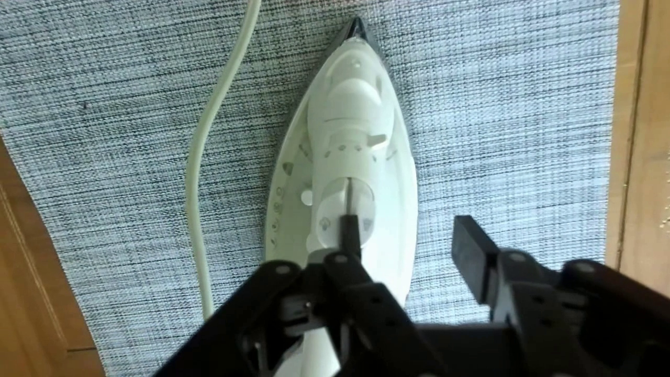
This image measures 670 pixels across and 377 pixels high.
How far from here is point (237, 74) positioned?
27.0cm

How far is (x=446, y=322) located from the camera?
324mm

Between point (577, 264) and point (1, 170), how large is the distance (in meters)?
0.381

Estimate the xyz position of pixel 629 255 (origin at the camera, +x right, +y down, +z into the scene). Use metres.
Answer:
(0.223, 0.049, 0.294)

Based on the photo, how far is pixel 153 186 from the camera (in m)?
0.299

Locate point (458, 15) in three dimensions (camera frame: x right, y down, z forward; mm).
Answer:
(78, -113, 246)

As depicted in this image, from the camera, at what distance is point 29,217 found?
0.310 meters

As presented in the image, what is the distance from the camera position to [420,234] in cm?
29.9

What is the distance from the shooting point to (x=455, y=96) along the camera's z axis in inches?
10.37

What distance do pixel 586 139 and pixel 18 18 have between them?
1.311 feet

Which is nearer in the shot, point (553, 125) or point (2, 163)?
point (553, 125)

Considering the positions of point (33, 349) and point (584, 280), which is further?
point (33, 349)

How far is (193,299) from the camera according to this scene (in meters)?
0.332

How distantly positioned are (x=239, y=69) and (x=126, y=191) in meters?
0.133

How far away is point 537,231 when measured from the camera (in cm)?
29.3

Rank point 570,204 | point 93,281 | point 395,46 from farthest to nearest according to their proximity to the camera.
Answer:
point 93,281 > point 570,204 > point 395,46

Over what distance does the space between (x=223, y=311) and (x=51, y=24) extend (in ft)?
0.899

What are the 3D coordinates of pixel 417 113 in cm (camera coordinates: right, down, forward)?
(5.6, -5.4, 26.9)

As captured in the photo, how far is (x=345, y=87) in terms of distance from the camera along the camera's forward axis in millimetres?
223

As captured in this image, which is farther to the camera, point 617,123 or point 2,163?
point 2,163

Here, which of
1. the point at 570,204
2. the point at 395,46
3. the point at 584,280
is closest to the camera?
the point at 584,280

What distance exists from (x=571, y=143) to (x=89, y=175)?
0.359 metres

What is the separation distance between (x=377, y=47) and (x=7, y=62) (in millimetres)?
259
